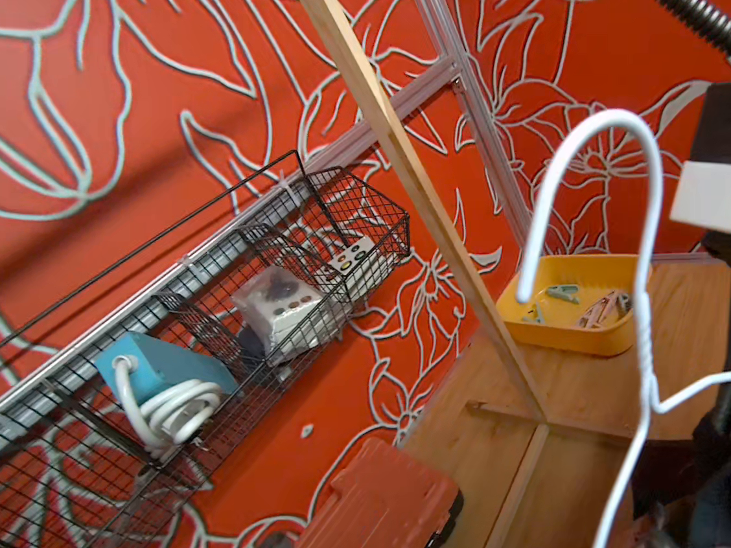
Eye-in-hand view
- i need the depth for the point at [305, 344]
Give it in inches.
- It's about 18.5 inches away.
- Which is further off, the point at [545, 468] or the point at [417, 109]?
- The point at [417, 109], I'd say.
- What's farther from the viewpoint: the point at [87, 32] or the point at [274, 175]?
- The point at [274, 175], I'd say.
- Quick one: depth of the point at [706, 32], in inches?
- Its depth is about 5.6 inches.
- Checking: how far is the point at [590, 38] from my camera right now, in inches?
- Roughly 24.6 inches from the viewpoint.
